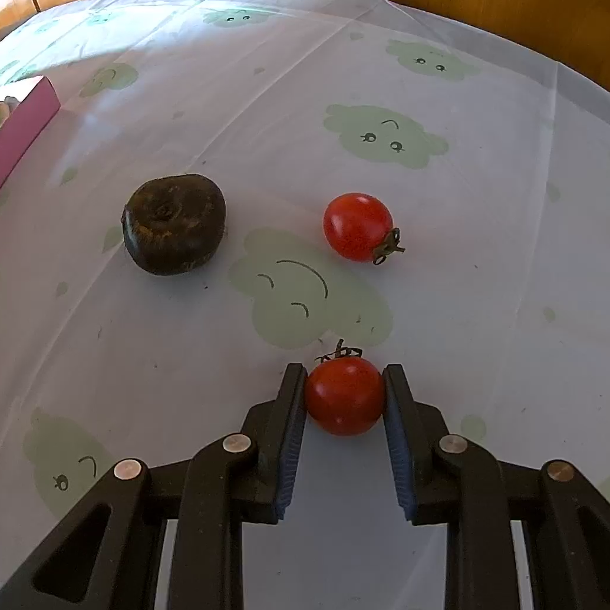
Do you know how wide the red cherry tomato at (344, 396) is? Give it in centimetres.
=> roughly 2.6 cm
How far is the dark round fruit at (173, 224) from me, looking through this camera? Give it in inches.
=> It's roughly 4.8 in from the lens.
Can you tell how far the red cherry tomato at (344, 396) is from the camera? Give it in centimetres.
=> I'd say 10.3 cm.
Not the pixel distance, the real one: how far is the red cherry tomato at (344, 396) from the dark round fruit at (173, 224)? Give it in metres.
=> It comes to 0.086 m.
